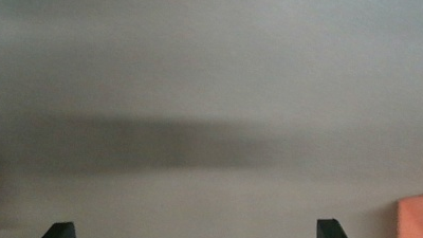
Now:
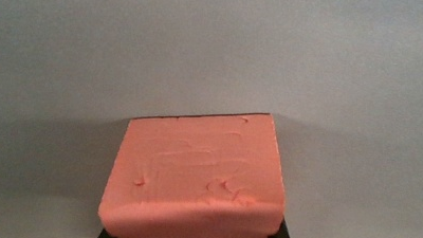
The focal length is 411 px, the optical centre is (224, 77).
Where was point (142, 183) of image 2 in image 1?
moved
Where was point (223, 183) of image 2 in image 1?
moved
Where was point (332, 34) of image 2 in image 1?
out of view
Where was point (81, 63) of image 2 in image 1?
out of view
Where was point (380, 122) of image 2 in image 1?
out of view
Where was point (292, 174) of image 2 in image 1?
out of view
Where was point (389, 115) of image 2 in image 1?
out of view
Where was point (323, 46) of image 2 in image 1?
out of view
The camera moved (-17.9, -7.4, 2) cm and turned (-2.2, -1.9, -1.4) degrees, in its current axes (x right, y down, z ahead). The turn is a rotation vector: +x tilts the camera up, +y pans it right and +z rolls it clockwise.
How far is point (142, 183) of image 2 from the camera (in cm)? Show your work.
Match in image 1: it moved, so can't triangulate
Depth ≈ 13.4 cm
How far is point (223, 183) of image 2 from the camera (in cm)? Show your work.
Match in image 1: it moved, so can't triangulate
Depth ≈ 13.3 cm
